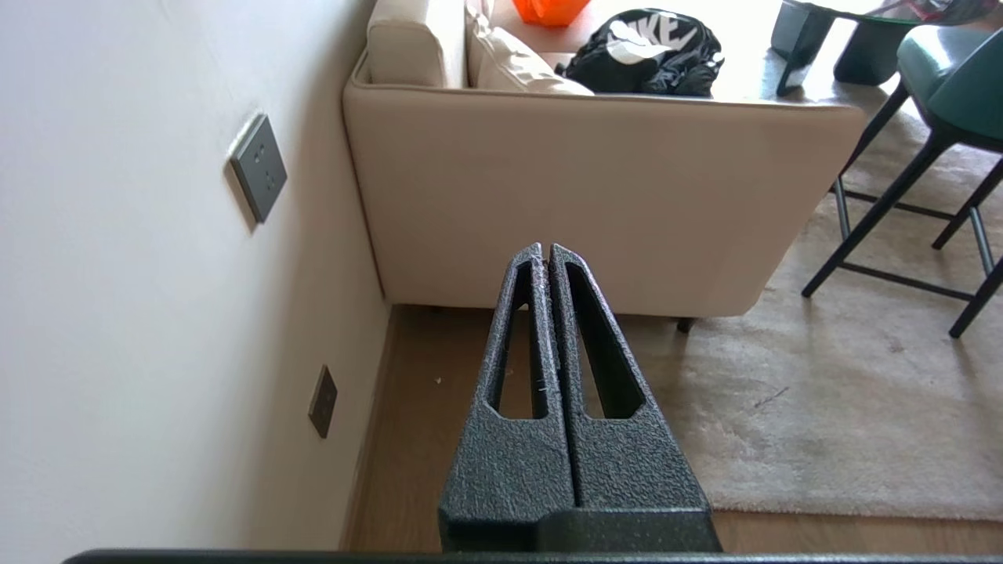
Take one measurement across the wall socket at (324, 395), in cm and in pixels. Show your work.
True size: about 8.6 cm
Edge pixels: (316, 429), (330, 373)
Apparent size = sqrt((330 - 316)^2 + (429 - 373)^2) = 58 px
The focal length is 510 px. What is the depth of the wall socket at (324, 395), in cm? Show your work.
Depth = focal length * true size / apparent size = 510 * 8.6 / 58 = 75.6 cm
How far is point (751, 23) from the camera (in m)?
2.64
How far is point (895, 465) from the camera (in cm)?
111.2
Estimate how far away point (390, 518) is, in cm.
102.1
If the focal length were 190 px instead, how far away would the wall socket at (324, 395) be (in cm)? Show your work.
Depth = focal length * true size / apparent size = 190 * 8.6 / 58 = 28.2 cm
